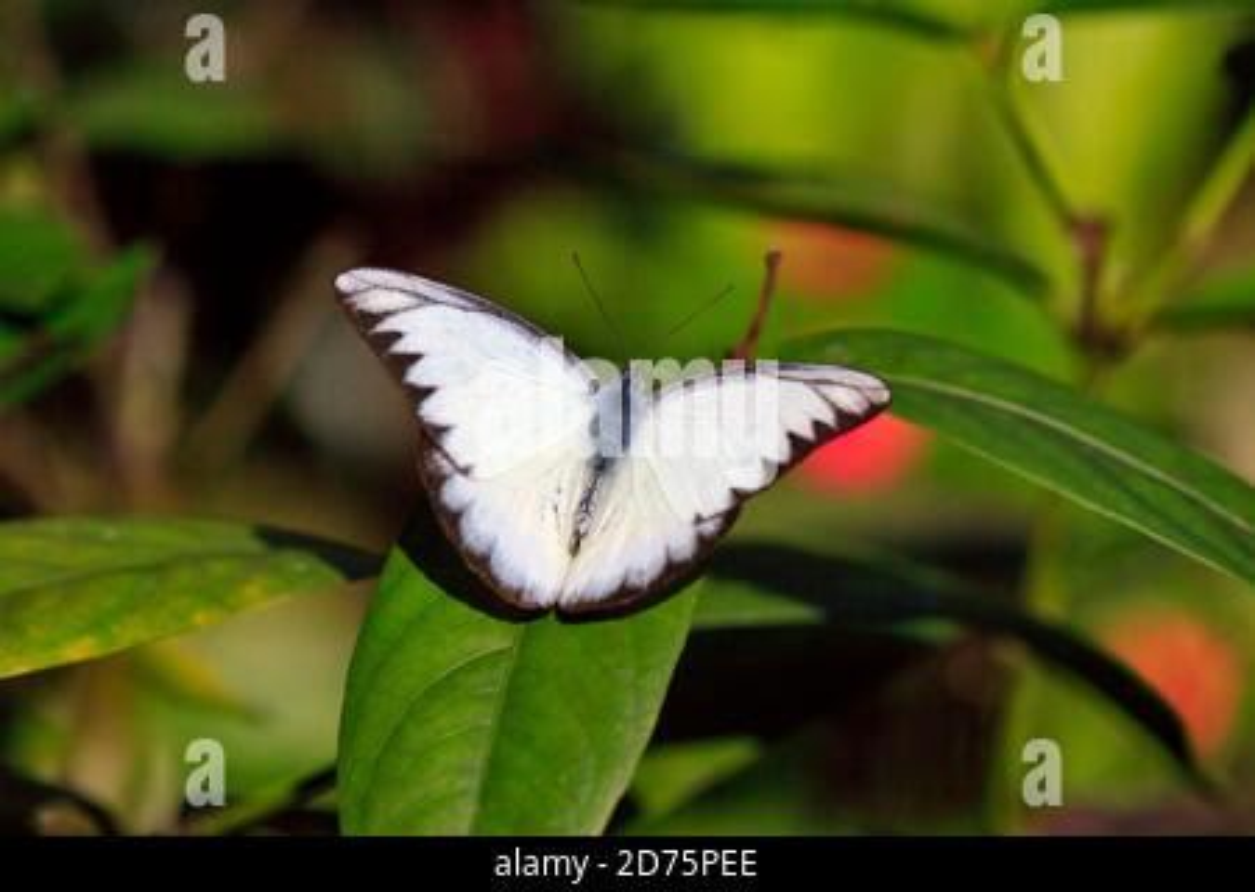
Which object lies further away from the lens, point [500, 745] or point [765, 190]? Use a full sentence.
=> When point [500, 745] and point [765, 190] are compared by camera distance, the farther is point [765, 190].
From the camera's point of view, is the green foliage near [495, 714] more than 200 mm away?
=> Yep.
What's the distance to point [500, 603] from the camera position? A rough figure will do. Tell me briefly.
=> The depth of point [500, 603] is 320 mm.
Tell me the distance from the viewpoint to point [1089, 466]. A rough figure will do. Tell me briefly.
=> The camera depth at point [1089, 466] is 326 mm.
